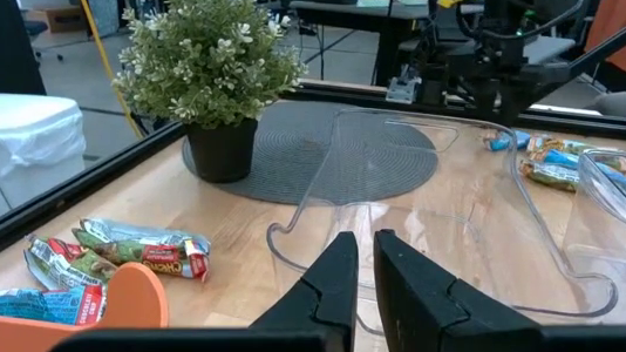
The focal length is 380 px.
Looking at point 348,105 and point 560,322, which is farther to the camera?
point 348,105

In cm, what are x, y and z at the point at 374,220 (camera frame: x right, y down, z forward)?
(6.8, 4.8, 41.3)

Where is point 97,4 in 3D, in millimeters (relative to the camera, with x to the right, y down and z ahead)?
(-2623, -2098, 4693)

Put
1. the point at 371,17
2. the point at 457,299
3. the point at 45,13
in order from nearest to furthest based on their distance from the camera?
the point at 457,299 → the point at 371,17 → the point at 45,13

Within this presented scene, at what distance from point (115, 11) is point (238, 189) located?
5.424 meters

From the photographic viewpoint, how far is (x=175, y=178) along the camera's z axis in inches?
18.96

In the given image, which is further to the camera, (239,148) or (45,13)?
(45,13)

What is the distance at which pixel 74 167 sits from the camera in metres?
1.596

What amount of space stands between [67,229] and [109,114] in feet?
10.183

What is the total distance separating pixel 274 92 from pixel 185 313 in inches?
8.92

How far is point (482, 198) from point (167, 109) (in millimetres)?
369

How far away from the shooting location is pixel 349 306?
0.065 meters

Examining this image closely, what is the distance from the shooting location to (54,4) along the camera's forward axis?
521.3 centimetres

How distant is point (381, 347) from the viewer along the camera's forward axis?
26.9 centimetres

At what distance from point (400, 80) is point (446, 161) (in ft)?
0.933

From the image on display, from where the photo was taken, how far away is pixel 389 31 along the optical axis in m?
1.226

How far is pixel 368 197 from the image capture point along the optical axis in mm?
451

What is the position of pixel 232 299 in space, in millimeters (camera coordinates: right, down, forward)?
(-65, 100, 309)

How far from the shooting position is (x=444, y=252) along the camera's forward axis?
0.366m

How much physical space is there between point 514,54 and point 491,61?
3.2 centimetres

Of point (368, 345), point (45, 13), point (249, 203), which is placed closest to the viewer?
point (368, 345)

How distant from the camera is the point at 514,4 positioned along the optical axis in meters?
0.470

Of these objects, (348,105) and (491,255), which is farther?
(348,105)
